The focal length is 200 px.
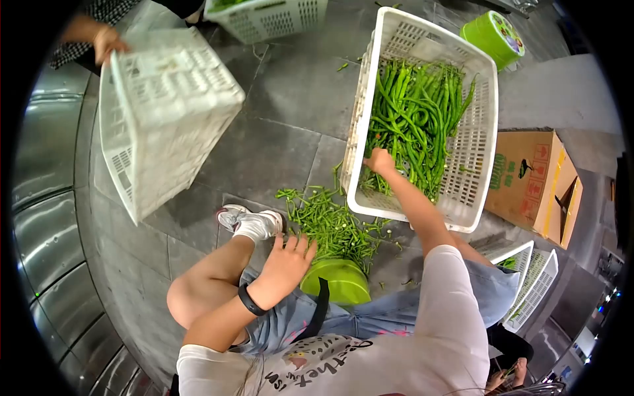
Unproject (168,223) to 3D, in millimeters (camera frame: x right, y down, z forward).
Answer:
(-720, 95, 747)

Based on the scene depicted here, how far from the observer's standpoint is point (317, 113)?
2.123 ft

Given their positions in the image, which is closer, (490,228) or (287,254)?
(287,254)

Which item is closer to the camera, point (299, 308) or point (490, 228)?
point (299, 308)

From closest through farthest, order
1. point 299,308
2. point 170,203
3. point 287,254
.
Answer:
point 287,254, point 299,308, point 170,203

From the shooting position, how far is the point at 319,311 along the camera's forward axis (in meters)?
0.434

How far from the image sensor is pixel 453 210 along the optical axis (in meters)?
0.539

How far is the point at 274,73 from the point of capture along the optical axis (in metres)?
0.604

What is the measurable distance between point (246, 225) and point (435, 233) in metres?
0.529

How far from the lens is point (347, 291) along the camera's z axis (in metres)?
0.595

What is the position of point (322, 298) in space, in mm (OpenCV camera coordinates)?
(2, 240, 475)

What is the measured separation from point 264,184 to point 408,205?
1.630 feet

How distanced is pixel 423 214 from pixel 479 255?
0.310 m

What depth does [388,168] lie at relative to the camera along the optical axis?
0.478 metres

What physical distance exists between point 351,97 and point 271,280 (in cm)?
63.1

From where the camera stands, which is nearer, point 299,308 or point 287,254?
point 287,254

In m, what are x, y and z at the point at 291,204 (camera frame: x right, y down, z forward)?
(-0.110, 0.004, 0.721)

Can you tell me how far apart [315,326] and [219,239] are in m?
0.556

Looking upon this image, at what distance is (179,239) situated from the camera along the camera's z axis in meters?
0.781

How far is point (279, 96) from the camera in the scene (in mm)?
628

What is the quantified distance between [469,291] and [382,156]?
1.303ft

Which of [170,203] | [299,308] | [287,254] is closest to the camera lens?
[287,254]

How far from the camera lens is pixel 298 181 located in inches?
27.62
